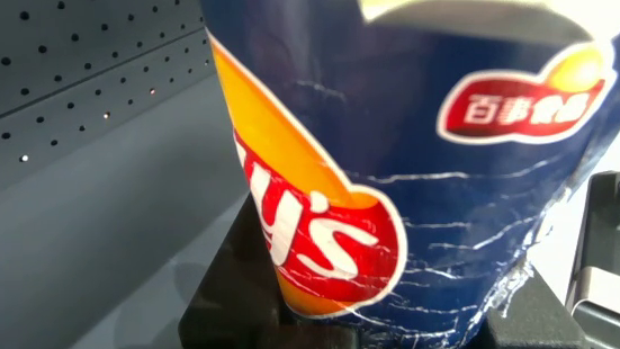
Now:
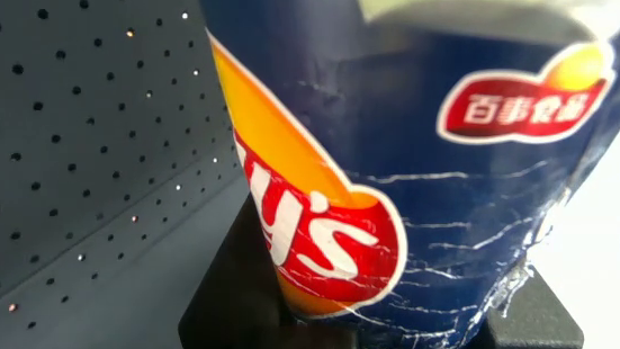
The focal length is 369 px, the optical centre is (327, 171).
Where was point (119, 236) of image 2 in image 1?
[80, 109]
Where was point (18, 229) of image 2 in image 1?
out of view
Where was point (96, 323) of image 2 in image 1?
[52, 187]
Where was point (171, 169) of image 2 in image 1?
[136, 50]
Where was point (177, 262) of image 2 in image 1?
[139, 144]
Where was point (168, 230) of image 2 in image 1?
[132, 116]
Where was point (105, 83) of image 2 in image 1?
out of view
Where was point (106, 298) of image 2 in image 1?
[64, 168]
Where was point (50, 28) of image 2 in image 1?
out of view
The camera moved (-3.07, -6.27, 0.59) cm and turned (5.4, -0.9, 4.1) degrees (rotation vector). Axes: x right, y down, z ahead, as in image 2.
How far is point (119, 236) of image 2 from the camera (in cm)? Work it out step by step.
In image 1: (80, 109)
Lens distortion: small
Corrected for the turn = (80, 109) rotated by (-5.4, 0.9, -4.1) degrees = (88, 162)
Shift in y = 162 - 236 = -74 px
Pixels from centre = 162 - 171 = -9 px
Depth = (focal length * move down - pixels from centre * move ahead) / shift = (369 * (-6.27) - (-9) * 0.59) / (-74) = (-2313.63 - (-5.31)) / (-74) = -2308.32 / (-74) = 31.2 cm
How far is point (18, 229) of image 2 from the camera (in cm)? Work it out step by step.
In image 1: out of view, so can't triangulate
Depth by eye ~ 23.8 cm
